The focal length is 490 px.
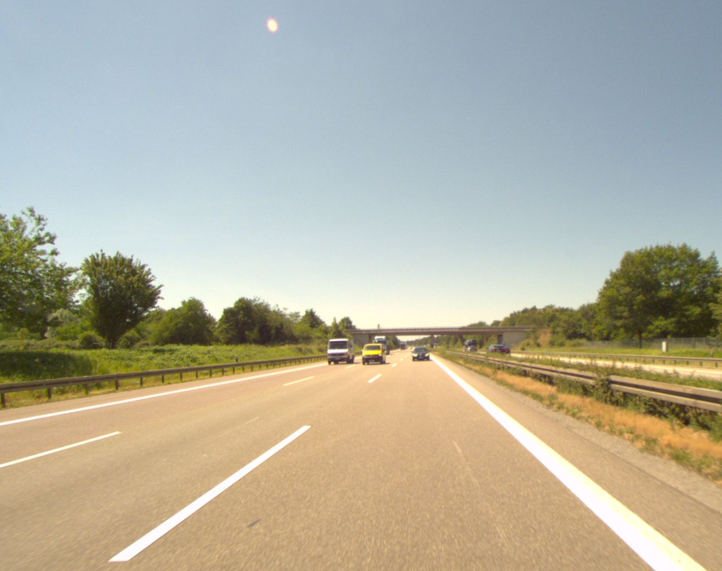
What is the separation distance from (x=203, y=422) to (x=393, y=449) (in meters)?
5.97

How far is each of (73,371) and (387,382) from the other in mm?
14821

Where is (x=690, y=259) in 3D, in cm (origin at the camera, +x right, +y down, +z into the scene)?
(5330, -424, 7311)

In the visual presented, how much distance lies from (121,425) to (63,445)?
2.33m

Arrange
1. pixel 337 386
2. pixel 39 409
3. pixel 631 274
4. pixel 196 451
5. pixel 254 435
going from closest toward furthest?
1. pixel 196 451
2. pixel 254 435
3. pixel 39 409
4. pixel 337 386
5. pixel 631 274

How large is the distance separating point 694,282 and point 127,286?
7417 centimetres

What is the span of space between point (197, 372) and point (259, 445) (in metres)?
27.8

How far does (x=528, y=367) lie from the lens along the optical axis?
17912 millimetres

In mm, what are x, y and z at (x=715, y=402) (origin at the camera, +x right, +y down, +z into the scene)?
(4925, 1591, 6002)

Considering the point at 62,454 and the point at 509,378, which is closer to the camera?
the point at 62,454

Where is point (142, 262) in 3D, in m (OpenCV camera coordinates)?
(-16.29, -1.40, 40.26)

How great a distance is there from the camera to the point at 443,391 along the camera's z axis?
16330 millimetres

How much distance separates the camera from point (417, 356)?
163 ft

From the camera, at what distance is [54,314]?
25813 mm

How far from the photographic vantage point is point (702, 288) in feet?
229

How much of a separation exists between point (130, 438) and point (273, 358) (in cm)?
4272

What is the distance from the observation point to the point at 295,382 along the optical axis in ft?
76.8

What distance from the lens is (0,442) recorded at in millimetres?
10436

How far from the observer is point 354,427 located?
9.81 metres

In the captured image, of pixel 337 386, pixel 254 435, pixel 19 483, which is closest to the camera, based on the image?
pixel 19 483

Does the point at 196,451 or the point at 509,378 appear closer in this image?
the point at 196,451

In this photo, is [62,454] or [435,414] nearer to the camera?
[62,454]

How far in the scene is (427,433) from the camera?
868cm
